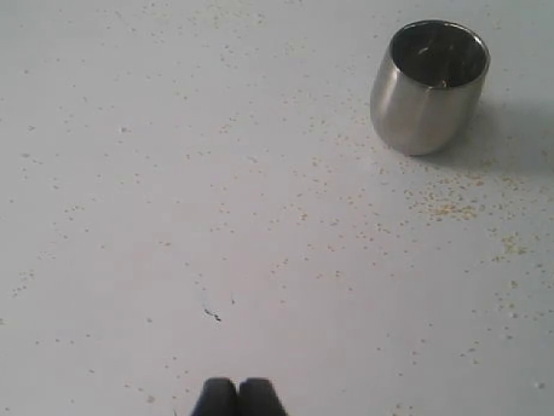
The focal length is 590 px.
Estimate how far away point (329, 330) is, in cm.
39.2
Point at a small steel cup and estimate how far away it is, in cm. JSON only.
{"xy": [425, 105], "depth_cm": 40.2}
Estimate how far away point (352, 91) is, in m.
0.494
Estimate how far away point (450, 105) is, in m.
0.401
